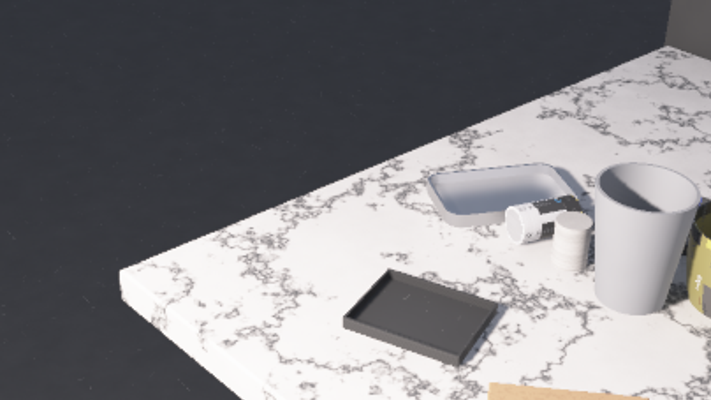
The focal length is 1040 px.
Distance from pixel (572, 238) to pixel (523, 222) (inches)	2.0 in
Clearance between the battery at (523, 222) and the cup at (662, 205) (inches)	2.2 in
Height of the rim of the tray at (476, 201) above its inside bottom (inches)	0.4 in
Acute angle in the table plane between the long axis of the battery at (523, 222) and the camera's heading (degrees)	67 degrees
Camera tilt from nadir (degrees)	60 degrees
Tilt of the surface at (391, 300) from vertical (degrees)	90 degrees
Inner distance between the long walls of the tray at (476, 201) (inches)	2.9 in
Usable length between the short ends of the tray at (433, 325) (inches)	3.6 in
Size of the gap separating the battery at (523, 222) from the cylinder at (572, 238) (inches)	0.5 in
